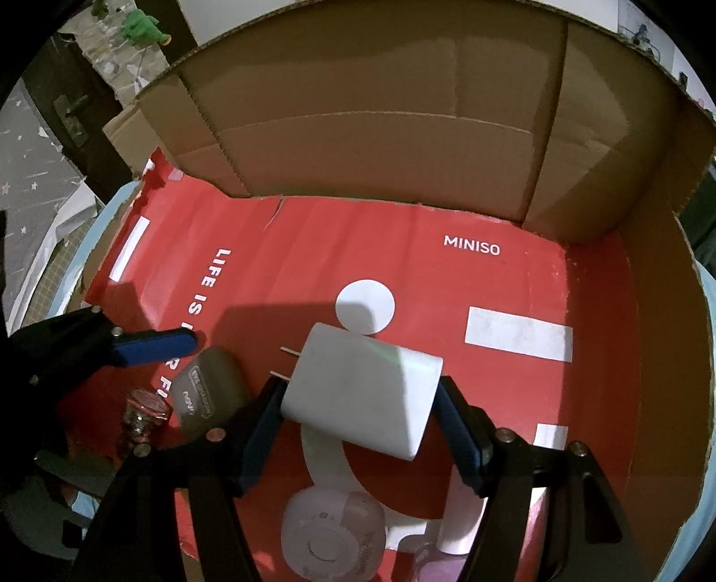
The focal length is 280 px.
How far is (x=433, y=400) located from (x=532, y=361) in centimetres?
6.0

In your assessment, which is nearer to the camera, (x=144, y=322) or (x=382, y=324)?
(x=382, y=324)

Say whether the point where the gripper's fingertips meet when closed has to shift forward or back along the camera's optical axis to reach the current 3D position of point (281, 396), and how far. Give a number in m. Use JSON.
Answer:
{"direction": "back", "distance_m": 0.021}

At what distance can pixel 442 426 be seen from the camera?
3.91 inches

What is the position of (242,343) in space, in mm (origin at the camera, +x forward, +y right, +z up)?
(152, -69, -19)

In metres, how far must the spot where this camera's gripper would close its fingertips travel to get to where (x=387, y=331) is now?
0.032

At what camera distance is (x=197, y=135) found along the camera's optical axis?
0.493 feet

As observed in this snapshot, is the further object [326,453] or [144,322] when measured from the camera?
[144,322]

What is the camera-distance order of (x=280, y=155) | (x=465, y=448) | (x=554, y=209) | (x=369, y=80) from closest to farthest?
(x=465, y=448) → (x=369, y=80) → (x=554, y=209) → (x=280, y=155)

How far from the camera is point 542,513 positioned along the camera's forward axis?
3.34 inches

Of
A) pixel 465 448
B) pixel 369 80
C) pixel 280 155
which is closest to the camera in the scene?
pixel 465 448

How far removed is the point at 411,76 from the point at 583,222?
0.423 ft

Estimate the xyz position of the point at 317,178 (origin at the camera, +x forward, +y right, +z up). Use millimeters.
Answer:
(175, -29, 92)

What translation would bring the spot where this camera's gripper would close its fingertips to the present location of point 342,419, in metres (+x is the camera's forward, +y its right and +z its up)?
(-0.029, -0.007, -0.005)

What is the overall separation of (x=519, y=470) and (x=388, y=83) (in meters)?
0.162

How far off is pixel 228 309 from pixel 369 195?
121 millimetres

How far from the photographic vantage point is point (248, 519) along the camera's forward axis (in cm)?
10.7

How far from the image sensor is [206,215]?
200 mm

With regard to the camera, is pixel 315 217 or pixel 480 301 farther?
pixel 315 217

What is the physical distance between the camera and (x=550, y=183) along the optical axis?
0.110m

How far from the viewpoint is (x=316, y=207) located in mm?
185

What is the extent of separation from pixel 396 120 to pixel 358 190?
64 millimetres

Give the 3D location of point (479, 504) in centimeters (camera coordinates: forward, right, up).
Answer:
(8.4, 5.0, -7.9)

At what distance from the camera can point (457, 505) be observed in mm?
87

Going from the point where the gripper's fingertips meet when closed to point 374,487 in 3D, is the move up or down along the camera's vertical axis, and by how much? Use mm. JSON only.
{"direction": "down", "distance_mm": 45}

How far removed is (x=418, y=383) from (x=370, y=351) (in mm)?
24

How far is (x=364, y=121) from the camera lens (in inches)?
4.85
